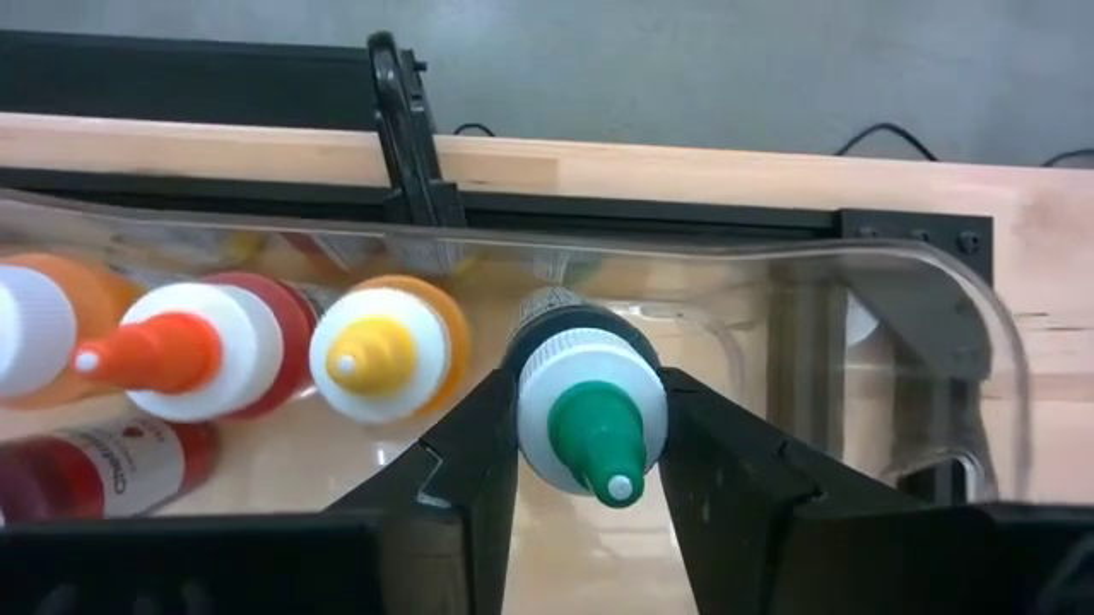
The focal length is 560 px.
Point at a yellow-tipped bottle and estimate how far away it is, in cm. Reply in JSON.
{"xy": [388, 356], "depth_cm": 10.3}
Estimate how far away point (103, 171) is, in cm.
19.8
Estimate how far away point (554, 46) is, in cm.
108.6
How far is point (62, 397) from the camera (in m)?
0.120
